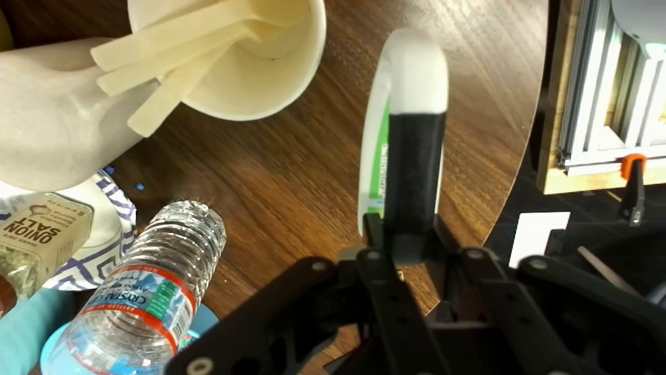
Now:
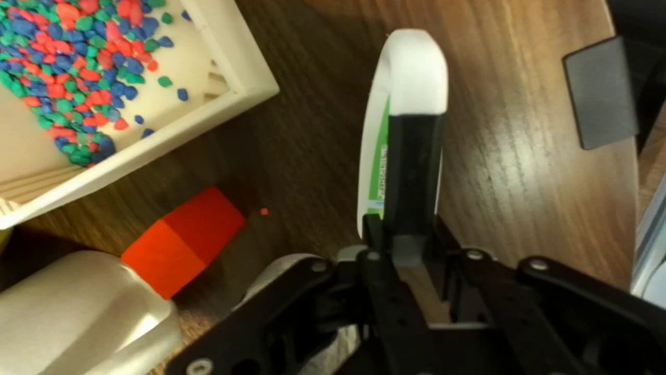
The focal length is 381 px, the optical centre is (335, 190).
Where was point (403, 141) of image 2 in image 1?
moved
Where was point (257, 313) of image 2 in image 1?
on the gripper
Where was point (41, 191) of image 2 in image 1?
out of view
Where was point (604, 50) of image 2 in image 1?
out of view
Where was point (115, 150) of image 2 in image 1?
out of view
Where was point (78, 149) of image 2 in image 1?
out of view
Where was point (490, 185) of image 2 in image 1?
out of view
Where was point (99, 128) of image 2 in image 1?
out of view
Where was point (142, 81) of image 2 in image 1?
out of view
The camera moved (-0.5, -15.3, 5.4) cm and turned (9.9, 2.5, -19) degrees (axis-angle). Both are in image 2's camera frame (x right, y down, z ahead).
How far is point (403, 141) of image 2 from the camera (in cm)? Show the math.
In image 1: it moved, so can't triangulate
Depth by eye ≈ 13.0 cm
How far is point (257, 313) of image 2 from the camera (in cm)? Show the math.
In image 1: it moves with the camera, so can't triangulate
Depth by eye ≈ 9.9 cm
